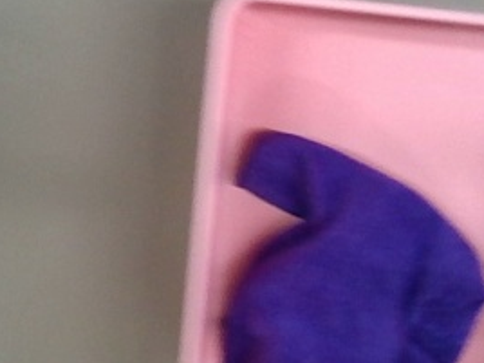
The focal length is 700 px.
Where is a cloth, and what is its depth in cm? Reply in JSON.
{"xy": [347, 309], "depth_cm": 42.4}
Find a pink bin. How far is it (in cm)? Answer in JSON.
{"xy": [201, 271], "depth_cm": 36.1}
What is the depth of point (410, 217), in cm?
41.9
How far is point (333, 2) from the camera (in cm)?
32.9
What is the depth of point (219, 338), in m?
0.464
